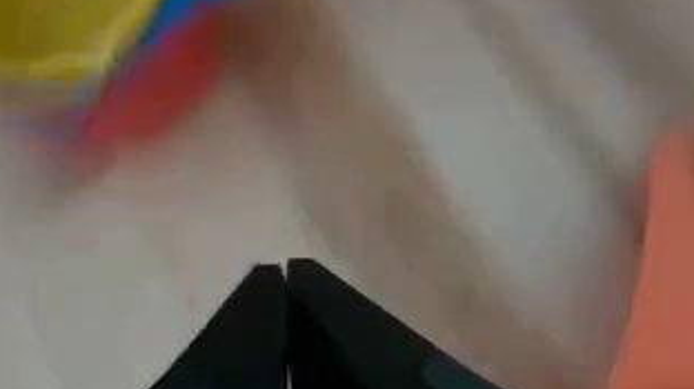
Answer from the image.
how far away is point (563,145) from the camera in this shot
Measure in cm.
22.5 cm
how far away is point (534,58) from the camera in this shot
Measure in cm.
23.2 cm
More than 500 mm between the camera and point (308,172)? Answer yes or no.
No
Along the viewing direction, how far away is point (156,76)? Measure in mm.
207 mm
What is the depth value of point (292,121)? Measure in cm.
23.4 cm
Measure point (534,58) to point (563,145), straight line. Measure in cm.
2.9 cm
